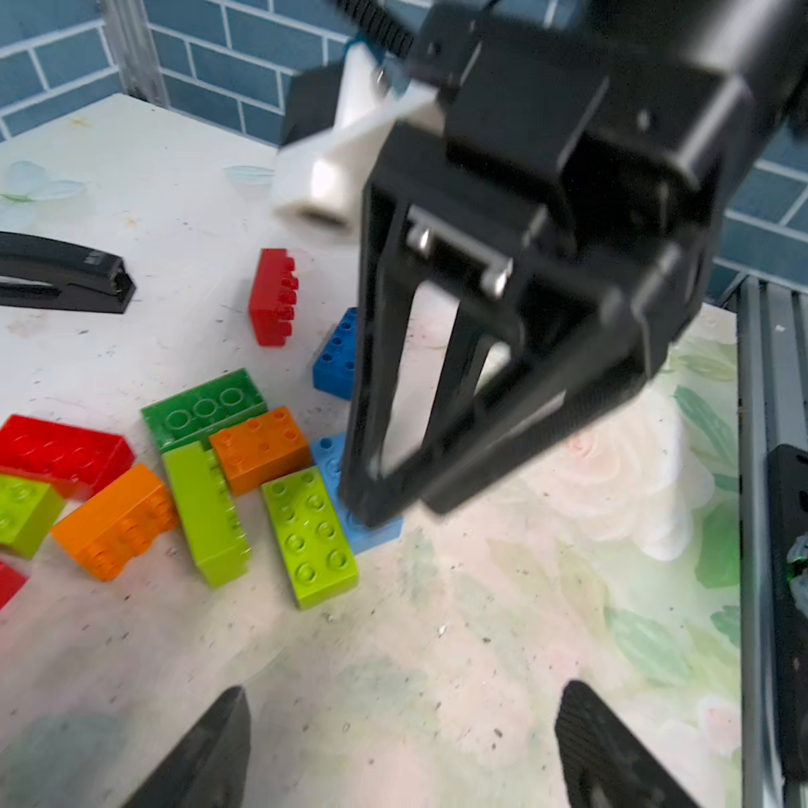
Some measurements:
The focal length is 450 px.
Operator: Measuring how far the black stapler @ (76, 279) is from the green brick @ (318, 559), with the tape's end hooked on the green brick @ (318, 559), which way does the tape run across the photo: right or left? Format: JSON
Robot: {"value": "left"}
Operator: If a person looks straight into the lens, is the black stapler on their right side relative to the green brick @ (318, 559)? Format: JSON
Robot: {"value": "yes"}
